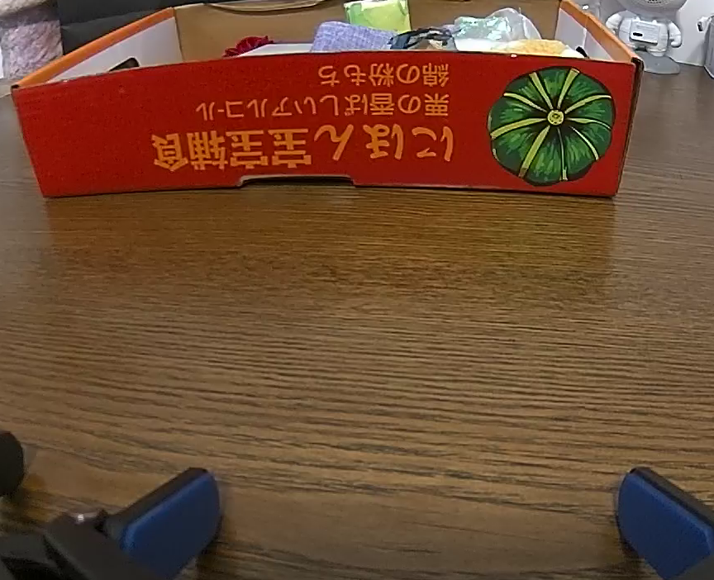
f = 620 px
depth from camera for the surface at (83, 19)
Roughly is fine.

approximately 56 cm

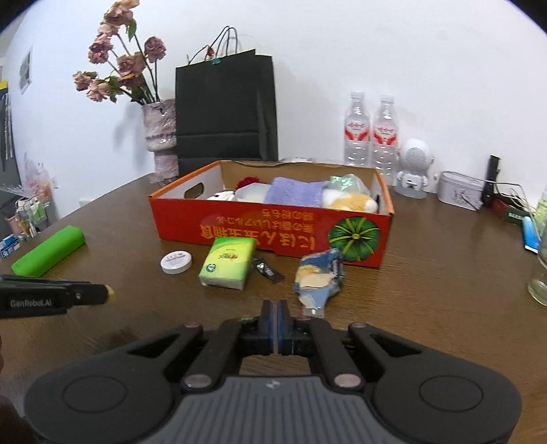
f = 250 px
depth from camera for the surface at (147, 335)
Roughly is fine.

approximately 21 cm

